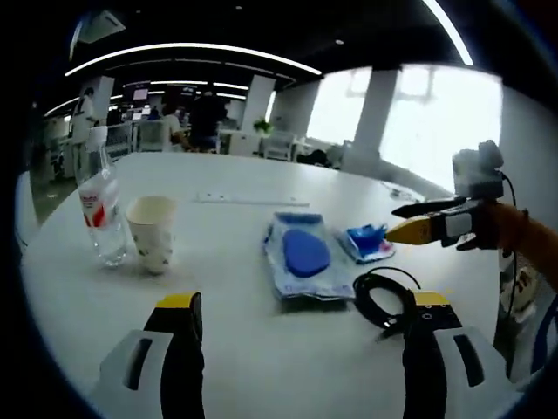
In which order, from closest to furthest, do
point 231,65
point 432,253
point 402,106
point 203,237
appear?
point 203,237 → point 432,253 → point 402,106 → point 231,65

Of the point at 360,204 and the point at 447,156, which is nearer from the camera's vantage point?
the point at 360,204

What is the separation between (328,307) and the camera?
0.685 ft

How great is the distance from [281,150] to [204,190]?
304.3cm

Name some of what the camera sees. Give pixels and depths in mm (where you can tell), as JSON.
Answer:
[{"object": "smaller blue packet", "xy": [368, 242], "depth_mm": 355}, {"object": "white round bench", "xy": [262, 288], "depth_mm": 215}, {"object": "clear water bottle", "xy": [100, 209]}, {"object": "coiled black cable", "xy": [384, 297]}, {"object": "paper cup", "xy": [152, 233], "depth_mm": 146}]

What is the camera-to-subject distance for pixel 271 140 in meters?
3.124

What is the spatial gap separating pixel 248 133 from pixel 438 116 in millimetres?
2965

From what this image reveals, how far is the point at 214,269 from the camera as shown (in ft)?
0.718

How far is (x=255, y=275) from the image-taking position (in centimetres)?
23.2

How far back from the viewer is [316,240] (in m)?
0.321

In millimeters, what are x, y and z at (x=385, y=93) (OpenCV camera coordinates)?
(1400, -1917, 2244)

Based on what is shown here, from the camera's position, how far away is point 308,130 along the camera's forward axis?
4.256 meters

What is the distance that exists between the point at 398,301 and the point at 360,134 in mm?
3123

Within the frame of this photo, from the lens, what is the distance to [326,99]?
360.0 centimetres

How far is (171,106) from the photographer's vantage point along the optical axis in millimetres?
2073

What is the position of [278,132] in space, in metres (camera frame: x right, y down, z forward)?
(-0.366, -1.564, 3.276)

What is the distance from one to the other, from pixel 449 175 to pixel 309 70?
3665mm
